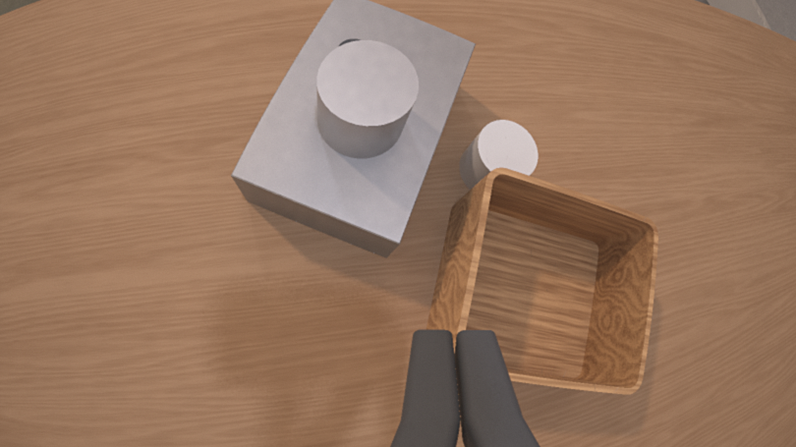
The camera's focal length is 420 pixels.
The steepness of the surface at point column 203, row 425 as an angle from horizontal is 0°.
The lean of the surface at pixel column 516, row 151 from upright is 90°.
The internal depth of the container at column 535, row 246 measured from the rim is 5 centimeters.
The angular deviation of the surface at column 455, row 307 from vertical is 0°.
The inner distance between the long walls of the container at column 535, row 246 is 8 centimeters.
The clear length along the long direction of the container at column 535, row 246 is 9 centimeters.
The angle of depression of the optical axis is 74°.
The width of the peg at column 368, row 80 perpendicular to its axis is 4 centimeters.
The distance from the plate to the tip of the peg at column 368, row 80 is 3 centimeters.
